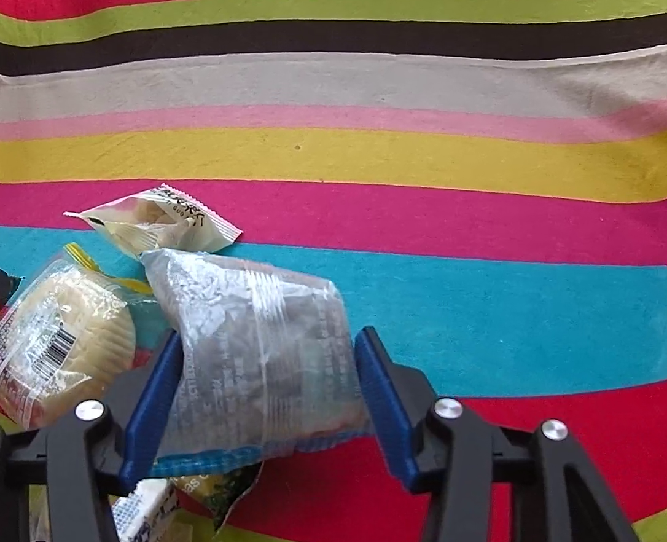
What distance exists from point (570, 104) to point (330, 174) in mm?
183

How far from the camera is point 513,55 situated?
0.237 meters

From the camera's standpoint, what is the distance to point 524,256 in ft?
0.566

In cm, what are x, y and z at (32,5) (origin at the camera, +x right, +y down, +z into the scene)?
(-35.9, -33.1, 26.7)

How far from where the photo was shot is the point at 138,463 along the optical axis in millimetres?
64

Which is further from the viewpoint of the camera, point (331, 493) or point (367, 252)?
point (367, 252)

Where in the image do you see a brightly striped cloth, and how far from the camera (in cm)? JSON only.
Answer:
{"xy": [334, 158], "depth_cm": 21.3}

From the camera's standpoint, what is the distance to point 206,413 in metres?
0.100

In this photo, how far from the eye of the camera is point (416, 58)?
248 mm

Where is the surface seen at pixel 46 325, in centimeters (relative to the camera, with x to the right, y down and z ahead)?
(-12.2, 2.7, 12.9)

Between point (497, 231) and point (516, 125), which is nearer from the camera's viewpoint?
point (497, 231)

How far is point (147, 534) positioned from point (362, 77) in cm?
28.5

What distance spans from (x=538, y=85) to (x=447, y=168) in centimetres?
11.8

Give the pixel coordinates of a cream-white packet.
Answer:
(156,223)

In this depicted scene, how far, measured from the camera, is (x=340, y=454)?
0.138 m

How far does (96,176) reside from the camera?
227mm

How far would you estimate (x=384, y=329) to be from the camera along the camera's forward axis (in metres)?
0.162

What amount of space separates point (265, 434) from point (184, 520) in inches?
2.72

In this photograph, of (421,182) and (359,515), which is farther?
(421,182)
